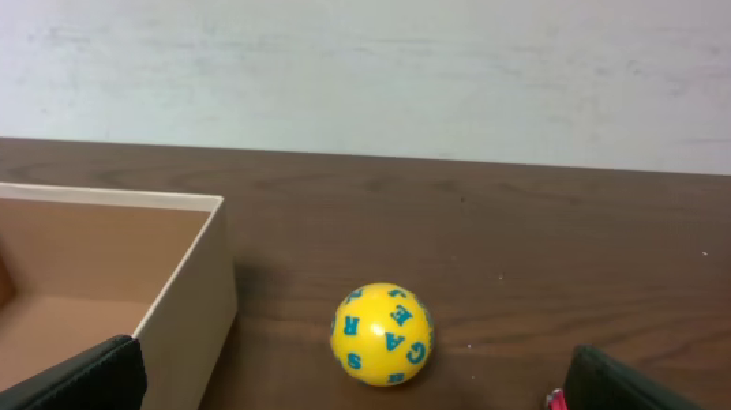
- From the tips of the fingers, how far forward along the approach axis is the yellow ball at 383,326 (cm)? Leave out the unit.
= 13.7
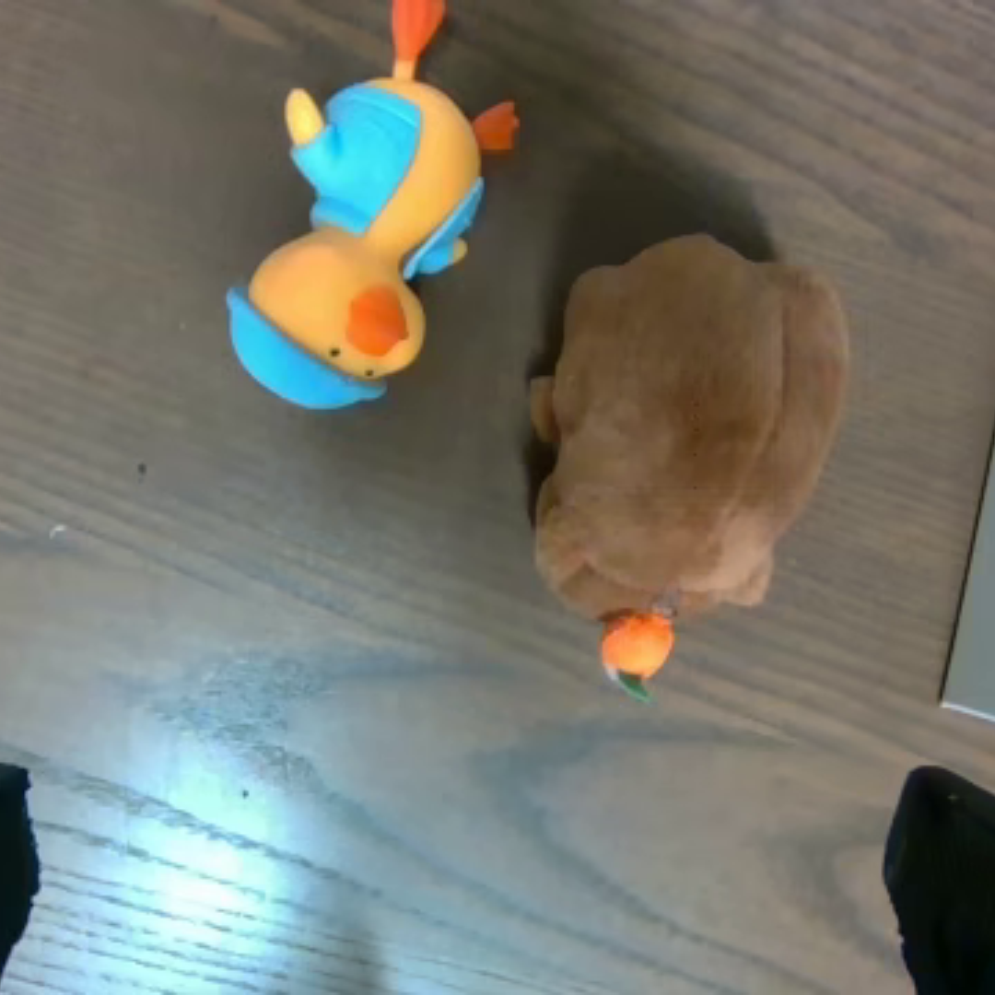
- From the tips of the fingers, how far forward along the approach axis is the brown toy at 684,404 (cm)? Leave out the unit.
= 14.3
